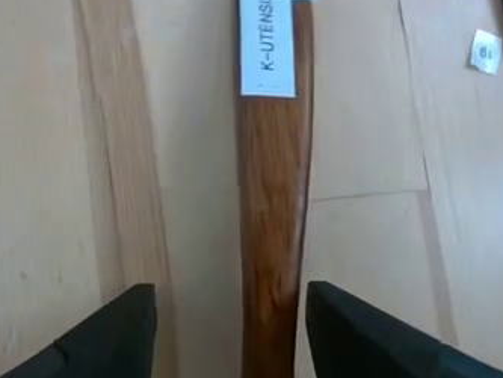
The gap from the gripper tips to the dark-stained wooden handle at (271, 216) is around 0.9 in.
